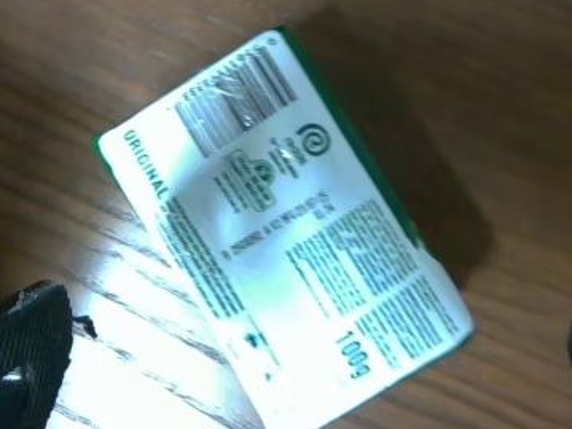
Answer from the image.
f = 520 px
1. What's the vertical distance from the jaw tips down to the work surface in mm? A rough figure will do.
Approx. 53 mm.
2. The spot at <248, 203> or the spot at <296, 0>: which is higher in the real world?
The spot at <248, 203>.
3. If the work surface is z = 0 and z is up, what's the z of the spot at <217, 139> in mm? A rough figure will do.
Approx. 30 mm.
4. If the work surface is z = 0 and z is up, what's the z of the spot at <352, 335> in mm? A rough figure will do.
Approx. 31 mm.
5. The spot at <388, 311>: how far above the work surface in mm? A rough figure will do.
Approx. 31 mm.
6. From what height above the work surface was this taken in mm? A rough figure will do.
Approx. 144 mm.
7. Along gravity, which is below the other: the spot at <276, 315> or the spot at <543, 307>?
The spot at <543, 307>.
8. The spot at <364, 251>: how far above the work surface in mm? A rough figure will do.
Approx. 30 mm.
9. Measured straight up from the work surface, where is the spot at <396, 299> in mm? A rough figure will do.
Approx. 31 mm.
